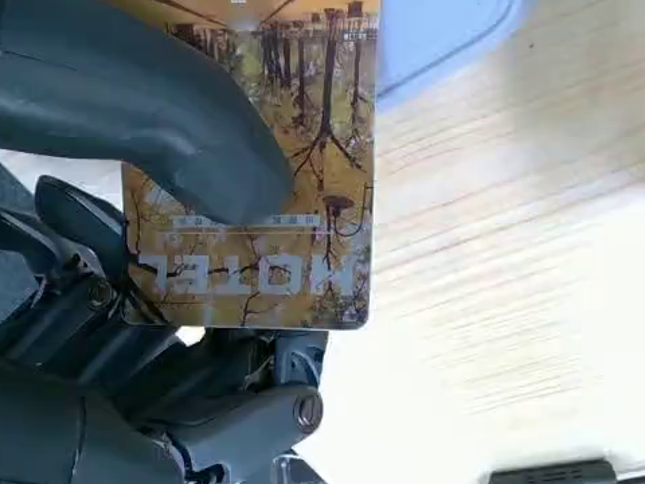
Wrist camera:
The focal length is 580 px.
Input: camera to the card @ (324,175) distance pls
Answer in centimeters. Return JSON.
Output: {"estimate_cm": 12.6}
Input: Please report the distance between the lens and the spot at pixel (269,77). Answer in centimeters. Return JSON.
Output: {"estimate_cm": 12.2}
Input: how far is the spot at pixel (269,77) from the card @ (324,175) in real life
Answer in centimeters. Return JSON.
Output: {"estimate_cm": 2.3}
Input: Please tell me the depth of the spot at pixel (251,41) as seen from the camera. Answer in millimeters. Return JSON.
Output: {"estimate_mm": 120}
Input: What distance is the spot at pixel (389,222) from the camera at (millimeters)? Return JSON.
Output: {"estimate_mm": 230}
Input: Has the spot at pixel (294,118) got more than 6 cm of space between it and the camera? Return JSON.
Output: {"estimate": true}
